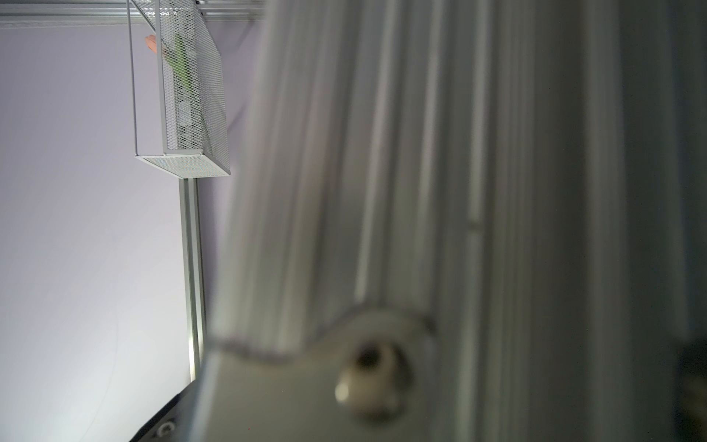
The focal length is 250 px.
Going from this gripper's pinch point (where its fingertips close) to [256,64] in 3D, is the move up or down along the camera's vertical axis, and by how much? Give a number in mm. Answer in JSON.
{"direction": "up", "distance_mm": 378}

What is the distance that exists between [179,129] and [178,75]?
0.094 m

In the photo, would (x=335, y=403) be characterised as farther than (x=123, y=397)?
No

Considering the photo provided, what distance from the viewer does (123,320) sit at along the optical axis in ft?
1.696

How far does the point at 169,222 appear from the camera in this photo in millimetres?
536

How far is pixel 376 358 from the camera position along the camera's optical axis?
158 mm

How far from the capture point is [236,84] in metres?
0.574

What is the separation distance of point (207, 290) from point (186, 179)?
0.228m

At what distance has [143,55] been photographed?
0.551 meters

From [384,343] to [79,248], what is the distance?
0.693 metres

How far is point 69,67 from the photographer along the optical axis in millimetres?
539

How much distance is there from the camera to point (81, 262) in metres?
0.517

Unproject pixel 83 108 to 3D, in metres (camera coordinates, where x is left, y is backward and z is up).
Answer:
(0.593, -0.536, 0.214)

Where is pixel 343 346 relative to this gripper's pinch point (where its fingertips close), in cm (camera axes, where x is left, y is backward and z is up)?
(0.8, -7.2, -3.2)

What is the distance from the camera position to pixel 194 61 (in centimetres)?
43.4

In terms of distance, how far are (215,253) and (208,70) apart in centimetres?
34.9

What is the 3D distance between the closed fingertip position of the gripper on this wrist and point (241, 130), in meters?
0.590

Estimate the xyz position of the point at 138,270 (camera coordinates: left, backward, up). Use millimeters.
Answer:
(462, -525, -111)

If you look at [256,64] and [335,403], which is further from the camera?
[256,64]

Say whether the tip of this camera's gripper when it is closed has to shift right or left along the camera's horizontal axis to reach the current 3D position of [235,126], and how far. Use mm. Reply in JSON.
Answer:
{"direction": "left", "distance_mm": 275}

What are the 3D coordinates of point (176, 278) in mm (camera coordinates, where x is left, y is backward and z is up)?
(383, -529, -127)

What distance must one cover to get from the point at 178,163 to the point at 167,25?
0.226 meters

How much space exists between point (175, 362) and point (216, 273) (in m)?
0.187

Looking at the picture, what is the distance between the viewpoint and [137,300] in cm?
52.1
